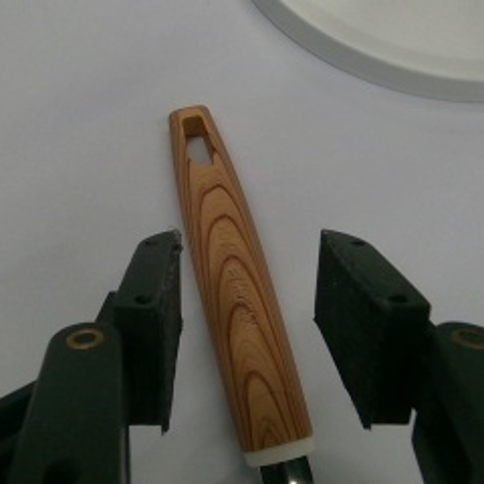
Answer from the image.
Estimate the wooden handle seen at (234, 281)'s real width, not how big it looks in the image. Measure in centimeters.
approximately 2.2 centimeters
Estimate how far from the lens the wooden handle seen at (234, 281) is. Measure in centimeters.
approximately 13.2 centimeters
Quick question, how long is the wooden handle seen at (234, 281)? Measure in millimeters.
approximately 116 millimeters
